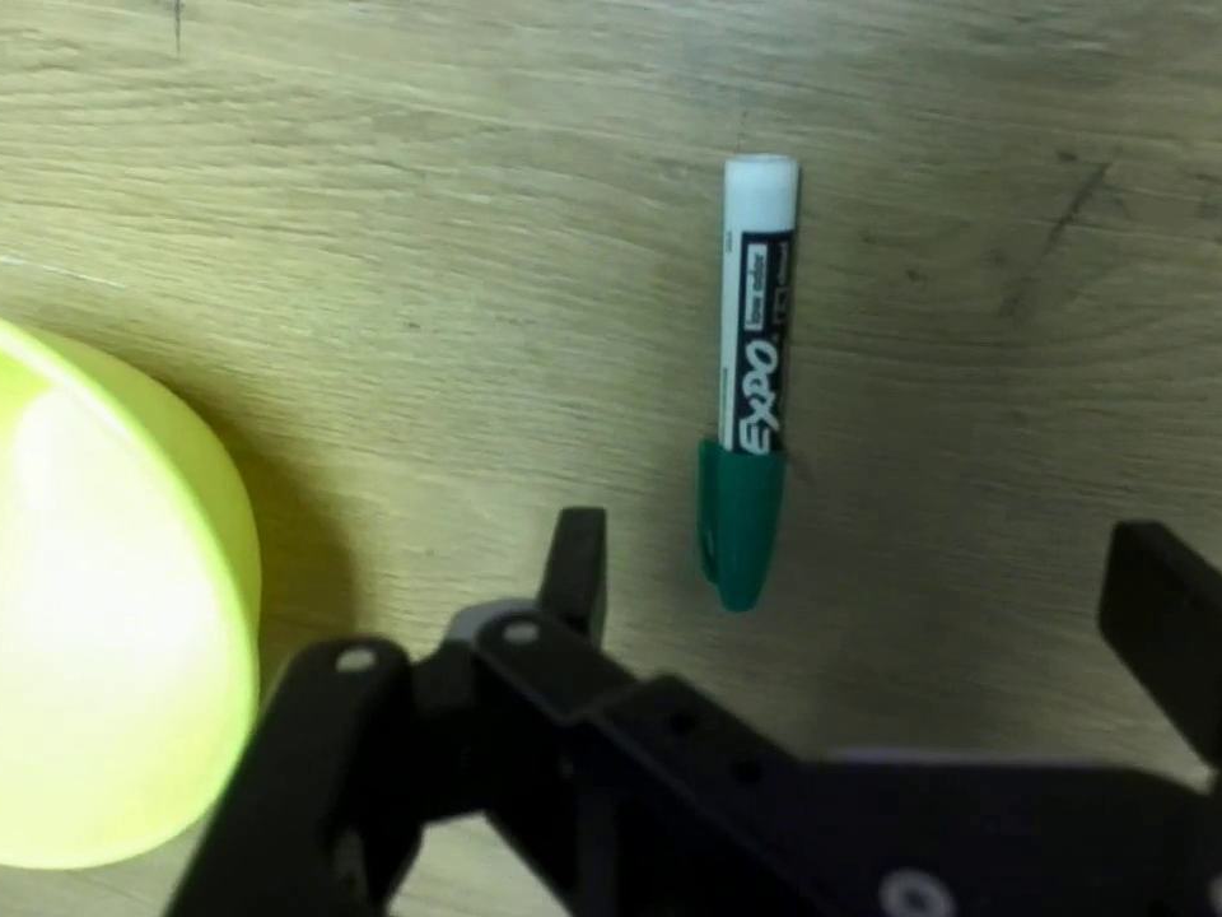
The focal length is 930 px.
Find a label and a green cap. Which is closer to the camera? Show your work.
Label: pixel (764, 246), depth ~ 23.4 cm
Green cap: pixel (741, 479), depth ~ 26.2 cm
Comparison: 23.4 < 26.2
Answer: label
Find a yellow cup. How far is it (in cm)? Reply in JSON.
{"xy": [51, 539], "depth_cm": 30.7}
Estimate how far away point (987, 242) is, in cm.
24.1
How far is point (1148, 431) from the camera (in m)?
0.254
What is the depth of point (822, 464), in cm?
27.0
